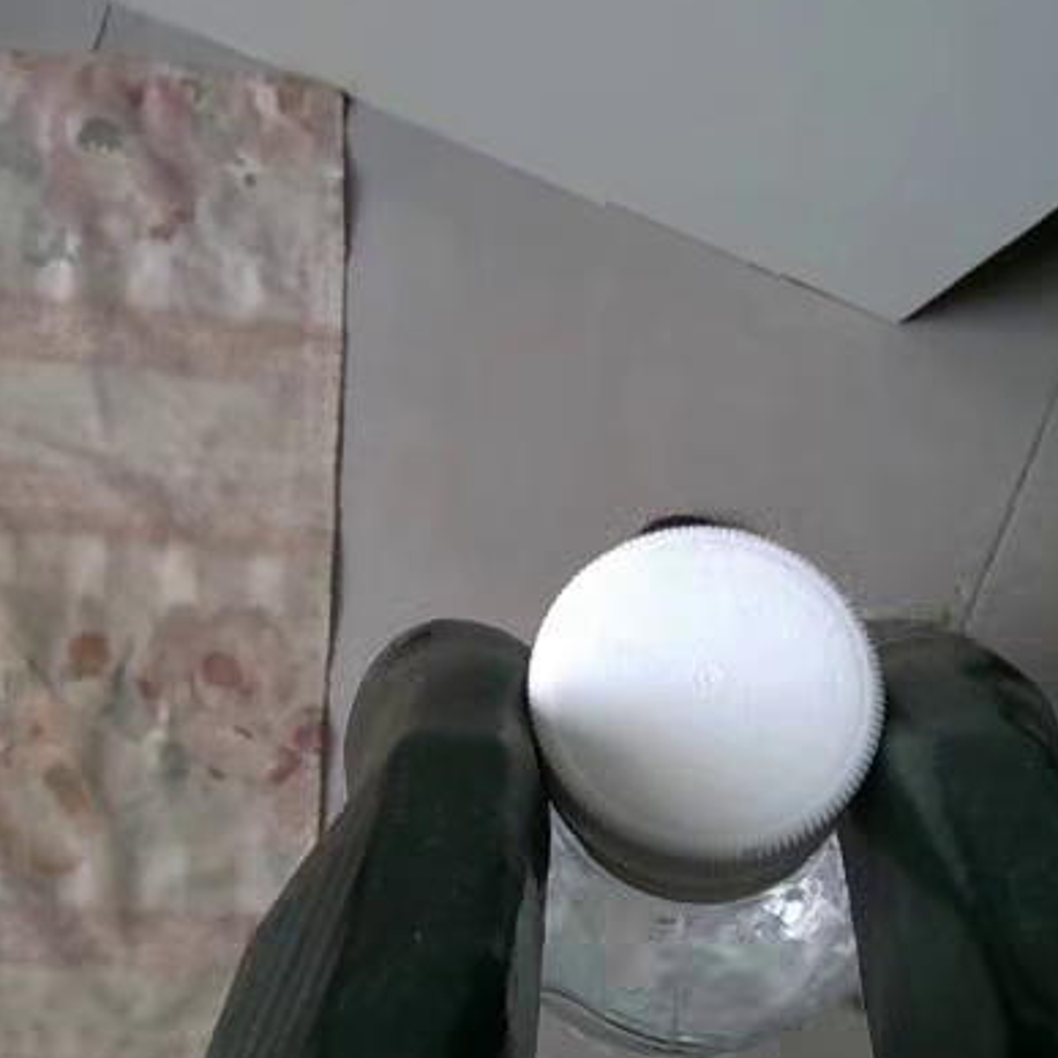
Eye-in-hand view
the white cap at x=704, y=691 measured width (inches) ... 1.0
